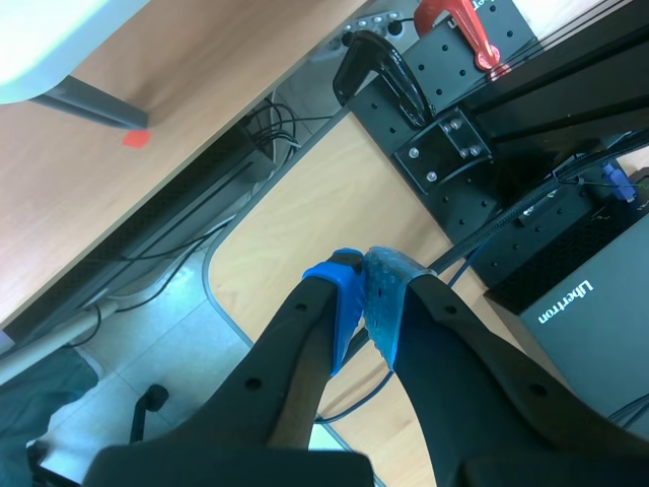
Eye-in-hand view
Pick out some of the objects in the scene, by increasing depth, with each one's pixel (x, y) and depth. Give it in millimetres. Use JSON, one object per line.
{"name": "red clamp", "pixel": [477, 47], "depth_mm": 380}
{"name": "black clamp handle", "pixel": [367, 52], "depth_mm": 388}
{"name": "black perforated metal plate", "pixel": [450, 167], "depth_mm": 397}

